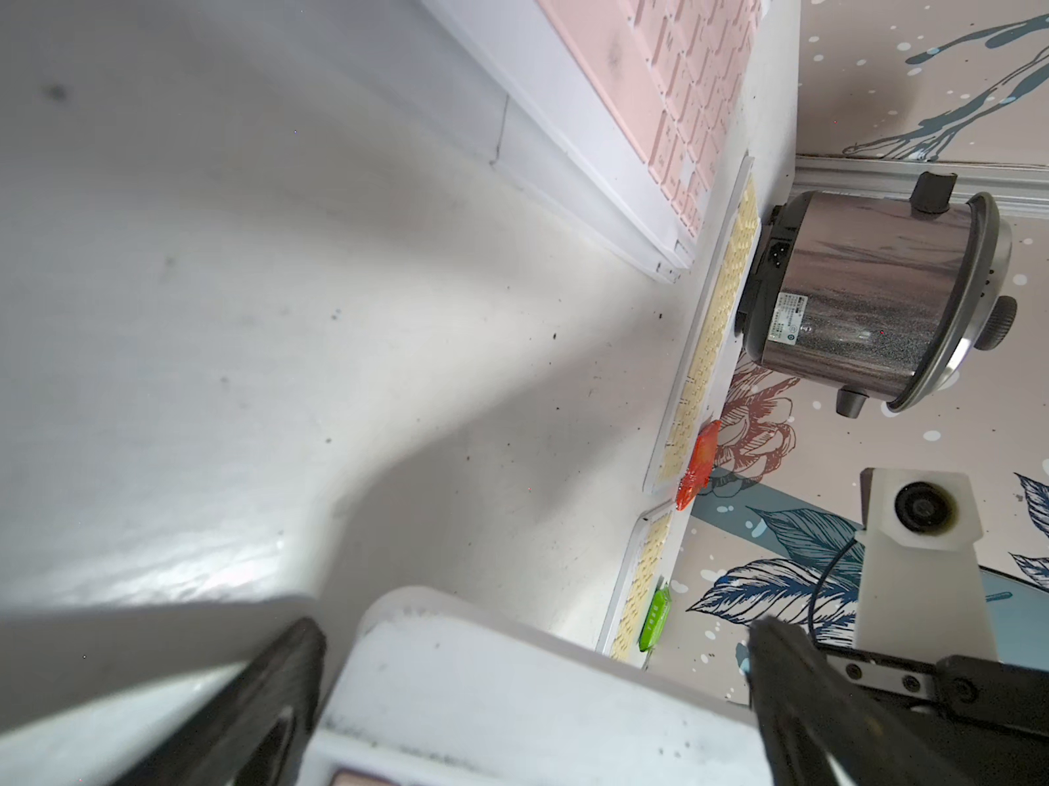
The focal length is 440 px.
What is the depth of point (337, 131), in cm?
6.9
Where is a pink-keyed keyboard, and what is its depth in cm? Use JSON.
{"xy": [661, 53], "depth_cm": 13.2}
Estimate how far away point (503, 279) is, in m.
0.114
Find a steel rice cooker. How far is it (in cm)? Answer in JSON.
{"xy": [871, 302], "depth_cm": 40.7}
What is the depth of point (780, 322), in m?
0.449
